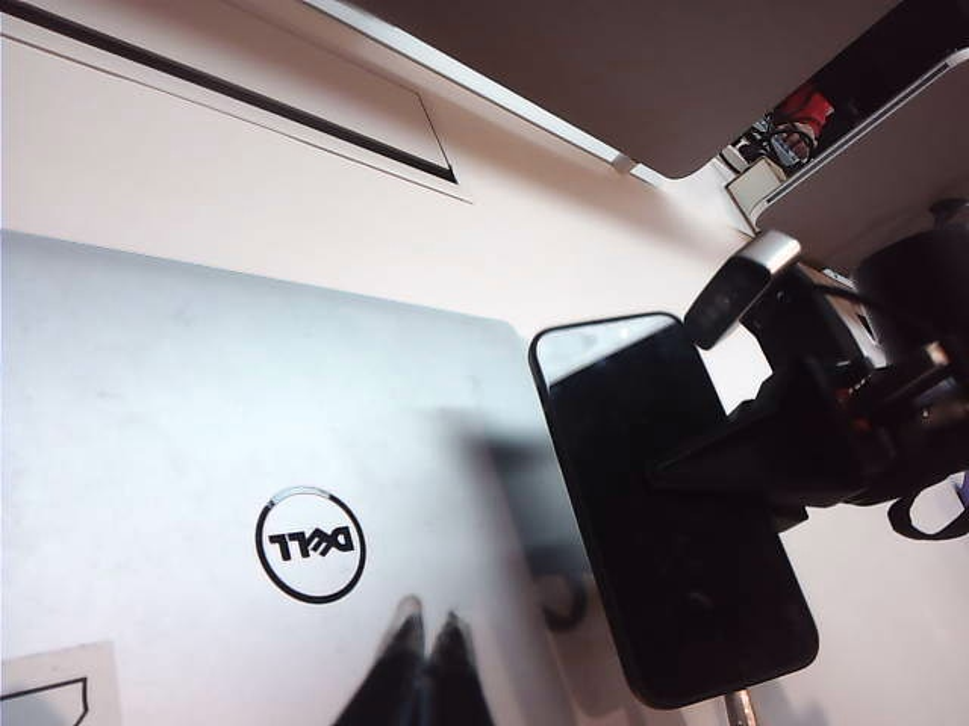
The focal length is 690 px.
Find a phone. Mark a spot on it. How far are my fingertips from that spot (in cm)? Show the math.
Where the fingertips would meet: pixel (430, 640), depth ≈ 9.5 cm
Phone: pixel (707, 613), depth ≈ 26.9 cm
Forward = object depth - fingertip depth = 26.9 - 9.5 = 17.4 cm
Right of the fingertips ≈ 9.1 cm
Down from the fingertips ≈ 5.9 cm
Straight-line distance = sqrt(forward^2 + right^2 + down^2) = sqrt(17.4^2 + 9.1^2 + 5.9^2) = 20.5 cm
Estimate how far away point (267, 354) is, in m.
0.26
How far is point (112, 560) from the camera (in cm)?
18.5
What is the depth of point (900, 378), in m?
0.27
